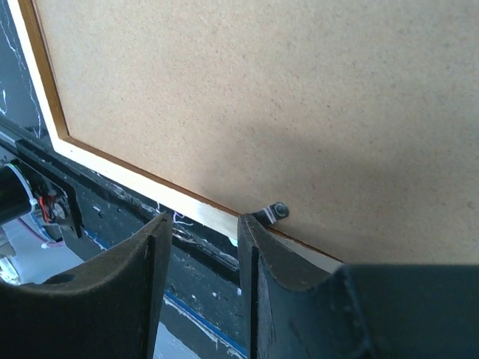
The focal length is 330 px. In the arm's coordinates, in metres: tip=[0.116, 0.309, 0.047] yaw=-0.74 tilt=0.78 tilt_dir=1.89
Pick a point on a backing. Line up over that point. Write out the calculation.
Backing: pixel (276, 90)
Going straight down, the gripper lands at: (227, 204)
Gap right in the image ≈ 0.023 m
Gap up in the image ≈ 0.060 m
Image right, in the arm's axes = (cos(yaw), sin(yaw)) = (cos(-0.74), sin(-0.74)) = (0.738, -0.674)
Image up, in the arm's axes = (-sin(yaw), cos(yaw)) = (0.674, 0.738)
Move = gap right * image right + gap up * image up = 0.023 * (0.738, -0.674) + 0.060 * (0.674, 0.738) = (0.057, 0.029) m
New position = tip + move = (0.116, 0.309) + (0.057, 0.029) = (0.173, 0.338) m
Length of the move = sqrt(0.057^2 + 0.029^2) = 0.064 m
Lined up already (within 0.02 m)? 0.064 >= 0.02, so no
